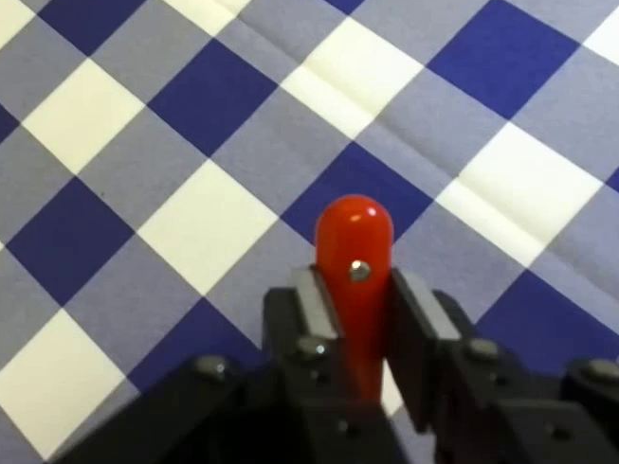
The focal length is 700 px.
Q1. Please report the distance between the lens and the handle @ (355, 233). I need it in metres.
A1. 0.162

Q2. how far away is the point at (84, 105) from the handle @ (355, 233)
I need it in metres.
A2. 0.202

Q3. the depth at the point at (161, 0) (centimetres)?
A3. 33.2

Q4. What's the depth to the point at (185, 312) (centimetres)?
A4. 27.8

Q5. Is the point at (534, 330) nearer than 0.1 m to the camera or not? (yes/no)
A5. no

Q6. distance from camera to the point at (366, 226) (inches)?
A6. 6.4

